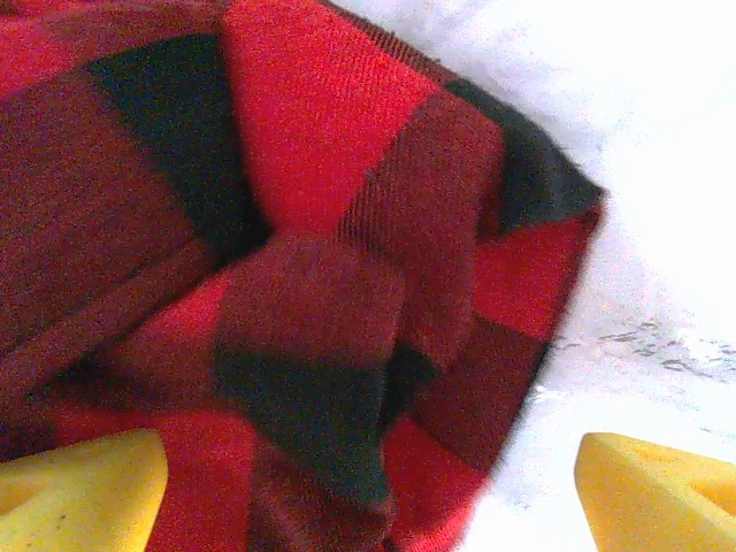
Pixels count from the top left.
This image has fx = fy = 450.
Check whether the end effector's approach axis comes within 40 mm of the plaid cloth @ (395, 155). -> nope
